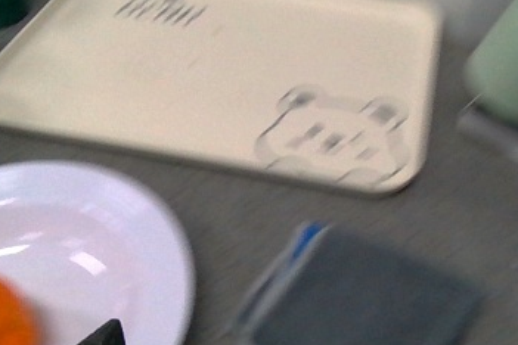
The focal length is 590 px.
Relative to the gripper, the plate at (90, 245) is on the left.
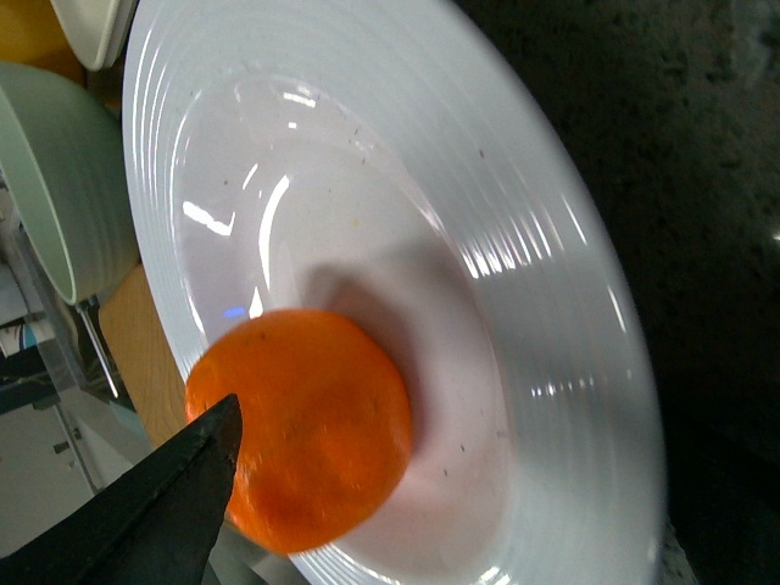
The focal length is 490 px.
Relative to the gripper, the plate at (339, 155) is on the left.
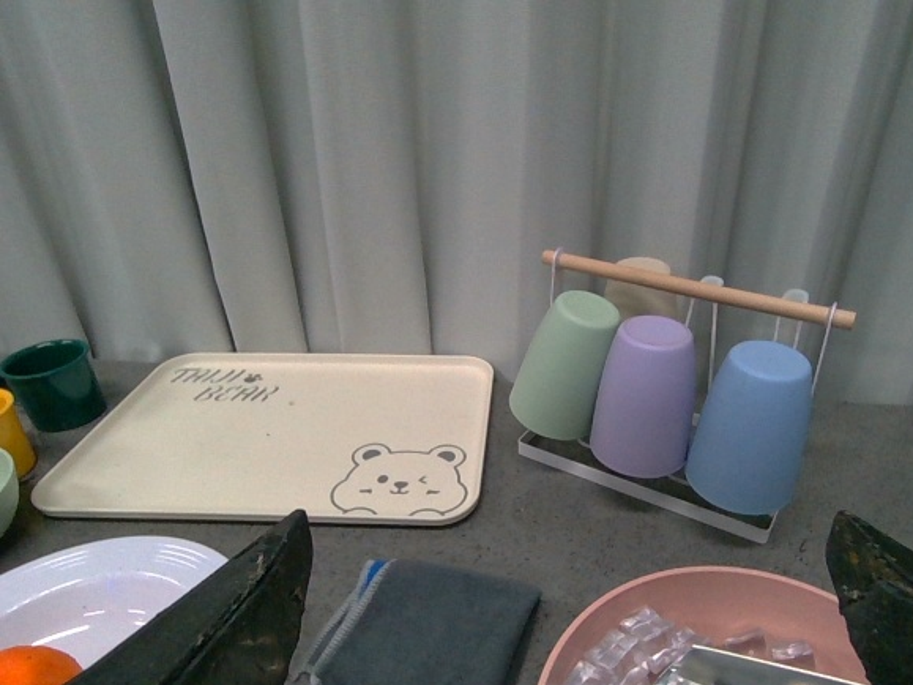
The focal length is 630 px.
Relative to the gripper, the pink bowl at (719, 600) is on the right.
